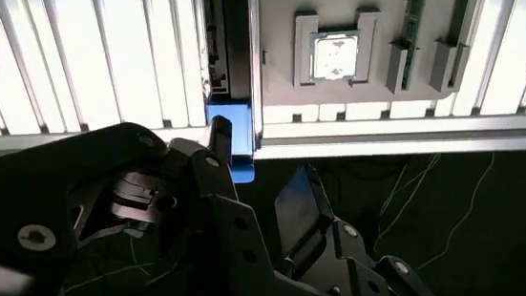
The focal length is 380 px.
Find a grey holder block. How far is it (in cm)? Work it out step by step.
Pixel: (399, 52)
Endpoints: (393, 92), (399, 45)
Apparent span = √((399 − 393)² + (92 − 45)²) = 47 px
Real span ≈ 3.6 cm
Distance = focal length × real span ÷ apparent span = 380 × 3.6 ÷ 47 = 29.1 cm
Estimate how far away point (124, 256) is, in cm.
154.9
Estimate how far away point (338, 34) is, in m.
0.288
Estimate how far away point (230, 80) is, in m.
0.173
